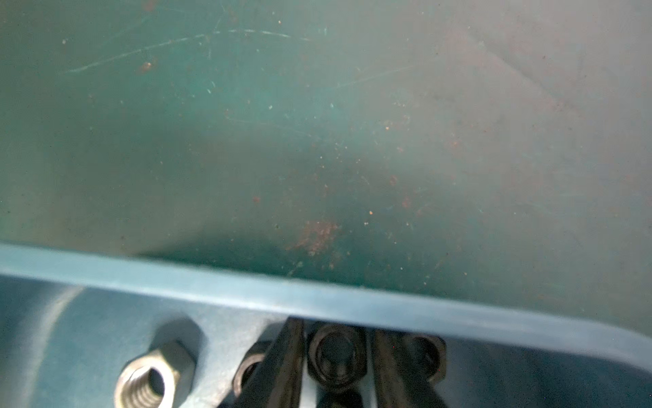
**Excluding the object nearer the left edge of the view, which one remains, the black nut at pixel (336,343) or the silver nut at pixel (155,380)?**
the black nut

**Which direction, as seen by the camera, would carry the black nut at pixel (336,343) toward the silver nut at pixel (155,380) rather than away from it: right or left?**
left

